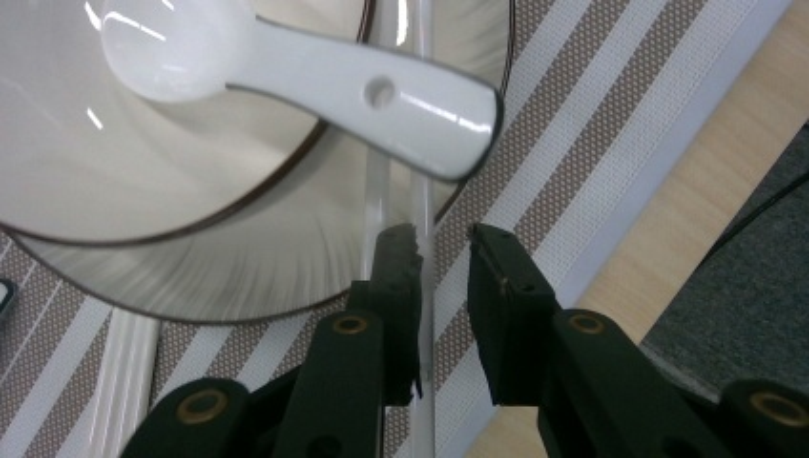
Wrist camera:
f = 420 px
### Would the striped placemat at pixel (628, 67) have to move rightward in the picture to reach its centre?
no

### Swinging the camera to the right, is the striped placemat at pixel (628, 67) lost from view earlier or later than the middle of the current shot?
later

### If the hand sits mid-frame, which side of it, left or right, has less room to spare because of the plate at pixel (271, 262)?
left

